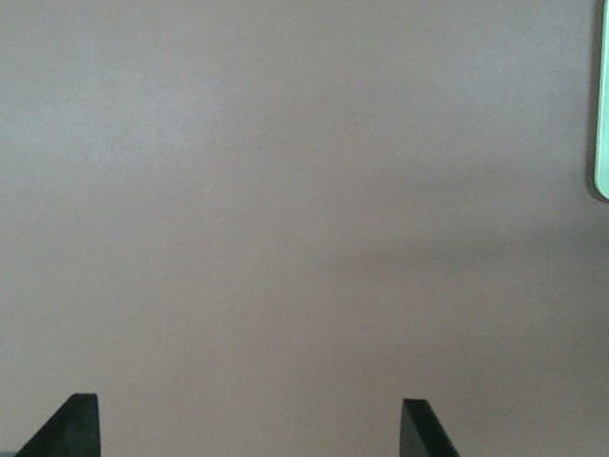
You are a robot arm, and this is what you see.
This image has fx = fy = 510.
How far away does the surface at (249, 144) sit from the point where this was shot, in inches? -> Somewhere near 24.4 in.
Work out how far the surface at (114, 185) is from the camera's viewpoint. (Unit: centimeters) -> About 61.9 cm from the camera.
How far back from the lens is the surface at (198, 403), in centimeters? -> The depth is 67.0 cm.
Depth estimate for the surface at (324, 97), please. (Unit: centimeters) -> I'd say 61.7 cm.
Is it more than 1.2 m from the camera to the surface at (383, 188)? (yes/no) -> No.
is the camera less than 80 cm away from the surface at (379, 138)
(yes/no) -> Yes.
